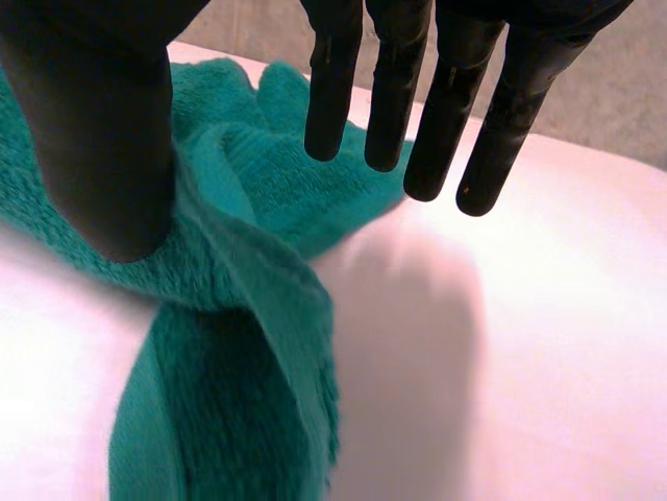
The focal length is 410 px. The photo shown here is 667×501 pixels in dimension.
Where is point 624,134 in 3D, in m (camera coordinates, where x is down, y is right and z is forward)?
(-0.157, 0.411, 0.566)

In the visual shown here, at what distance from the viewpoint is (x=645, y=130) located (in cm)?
55.8

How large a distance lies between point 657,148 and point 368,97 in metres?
0.41

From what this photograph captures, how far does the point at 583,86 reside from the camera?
1.806 ft

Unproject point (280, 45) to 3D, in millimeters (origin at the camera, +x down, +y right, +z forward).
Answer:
(-306, -74, 620)

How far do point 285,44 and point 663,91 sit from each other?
1.708 ft

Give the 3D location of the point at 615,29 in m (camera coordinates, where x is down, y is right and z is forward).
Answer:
(-0.273, 0.359, 0.512)

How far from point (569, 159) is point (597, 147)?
5.10 inches

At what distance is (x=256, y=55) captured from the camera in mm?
636

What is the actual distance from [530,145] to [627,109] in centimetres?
16.2

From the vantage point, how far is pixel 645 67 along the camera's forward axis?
0.52m

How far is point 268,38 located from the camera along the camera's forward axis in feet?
2.03

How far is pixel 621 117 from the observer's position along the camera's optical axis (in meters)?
0.56

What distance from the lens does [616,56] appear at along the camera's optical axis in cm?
52.5

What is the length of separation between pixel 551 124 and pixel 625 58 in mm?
110

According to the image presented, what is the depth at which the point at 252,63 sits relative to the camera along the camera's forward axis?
62.0 cm

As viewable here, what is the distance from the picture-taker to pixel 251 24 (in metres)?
0.61
